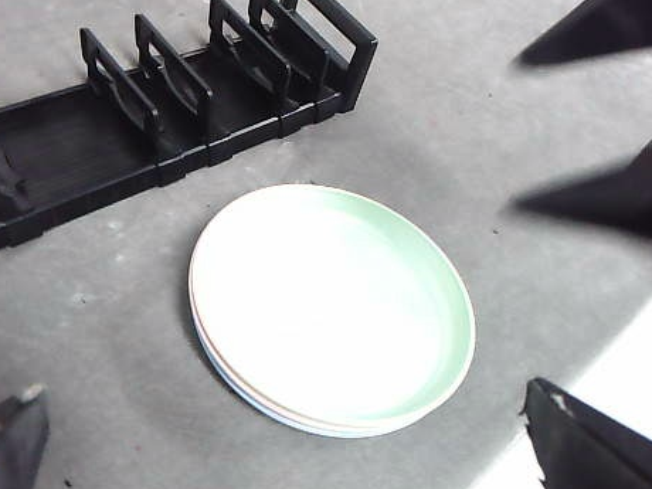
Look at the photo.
What's the length of the vector from the dark grey table @ <108, 374> to the black rack @ <108, 118>? Measure in inches. No need to be exact. Just the number.
Answer:
9
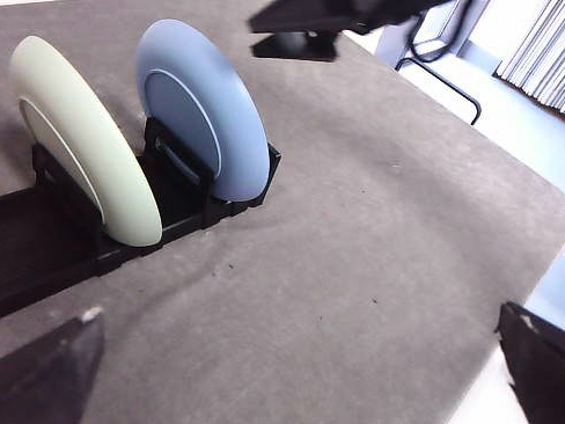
What's the length of the vector from the surface at <278, 6> to the blue plate @ <203, 108>? Measure in inches. No need to be exact. Just the number.
Answer:
5
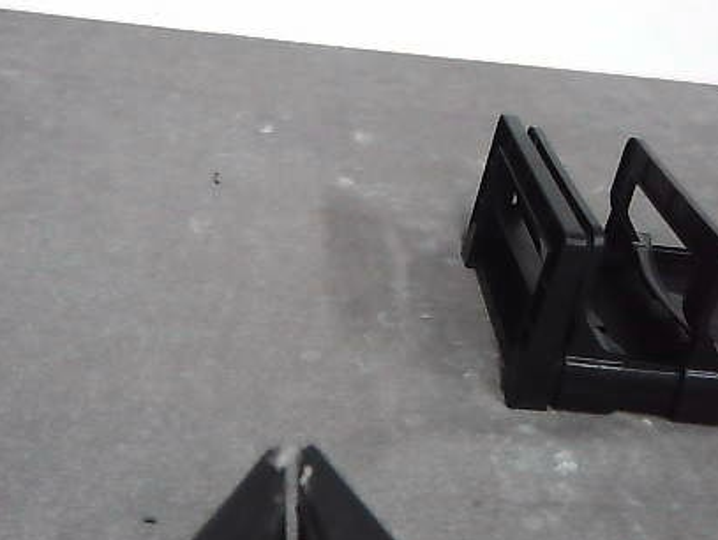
What's the length of the vector from the surface at <207, 16> to the surface at <362, 269>? Measure in inches. No need to be exact. Just the number.
Answer:
16
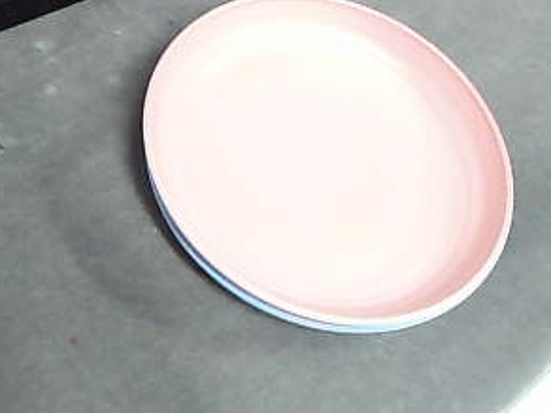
What's the length of the vector from the surface at <436, 330> to the table @ <34, 264>? Measure in inches. No need to be exact. Just the number.
Answer:
8
